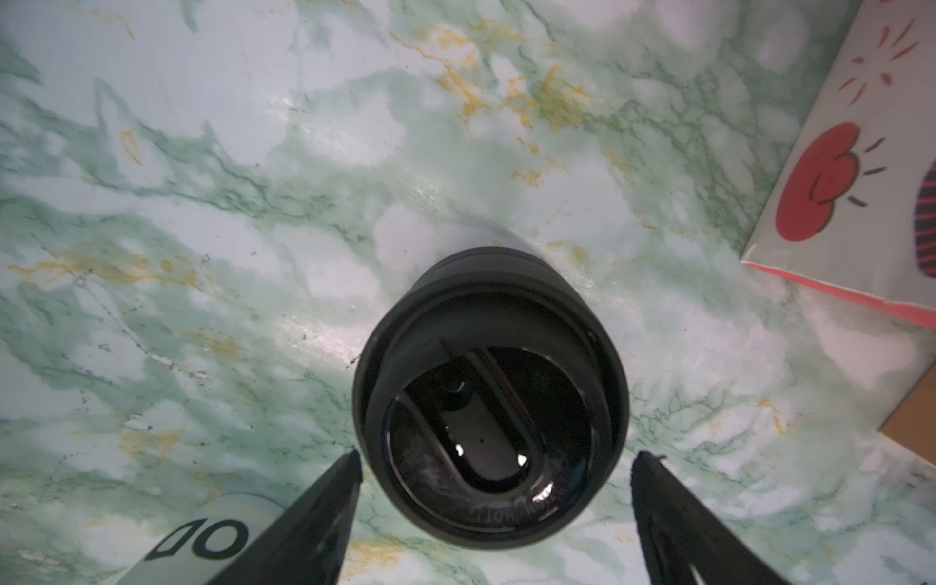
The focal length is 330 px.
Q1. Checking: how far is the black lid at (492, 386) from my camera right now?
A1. approximately 8.7 cm

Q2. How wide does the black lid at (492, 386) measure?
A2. approximately 7.7 cm

